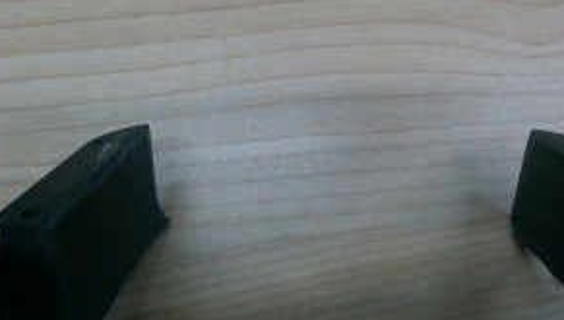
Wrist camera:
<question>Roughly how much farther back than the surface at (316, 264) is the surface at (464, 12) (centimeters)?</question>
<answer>2.8 cm behind.</answer>
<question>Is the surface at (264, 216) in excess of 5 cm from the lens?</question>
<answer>yep</answer>
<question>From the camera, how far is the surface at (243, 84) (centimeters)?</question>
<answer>11.5 cm from the camera.</answer>
